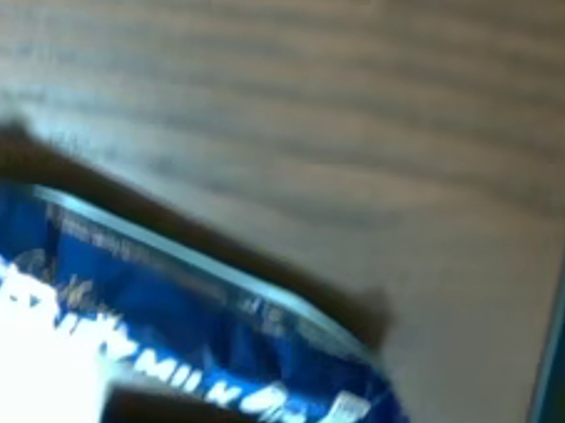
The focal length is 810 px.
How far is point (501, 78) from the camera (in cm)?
23.5
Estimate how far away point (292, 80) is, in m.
0.231
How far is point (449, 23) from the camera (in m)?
0.230
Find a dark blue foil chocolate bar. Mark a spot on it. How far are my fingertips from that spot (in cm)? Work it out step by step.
Where the fingertips would meet: pixel (210, 421), depth ~ 9.5 cm
Dark blue foil chocolate bar: pixel (215, 332), depth ~ 22.6 cm
Forward = object depth - fingertip depth = 22.6 - 9.5 = 13.1 cm
Right of the fingertips ~ 0.0 cm
Down from the fingertips ~ 2.1 cm
Distance = sqrt(forward**2 + right**2 + down**2) = sqrt(13.1**2 + 0.0**2 + 2.1**2) = 13.3 cm
